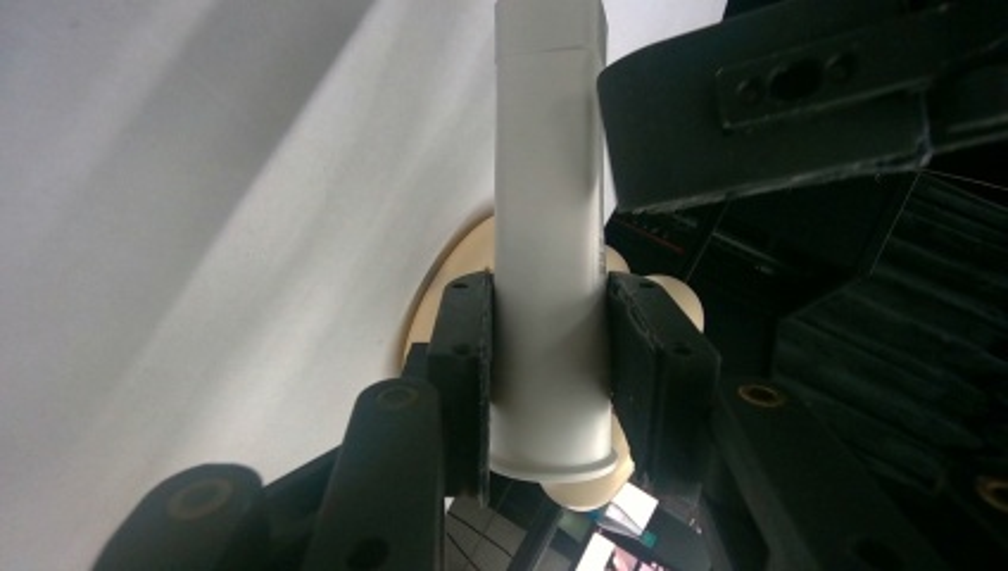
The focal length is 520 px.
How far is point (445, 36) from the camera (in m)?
0.14
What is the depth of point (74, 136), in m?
0.07
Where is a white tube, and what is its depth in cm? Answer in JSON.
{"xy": [550, 441], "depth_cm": 8.5}
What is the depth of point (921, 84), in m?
0.07
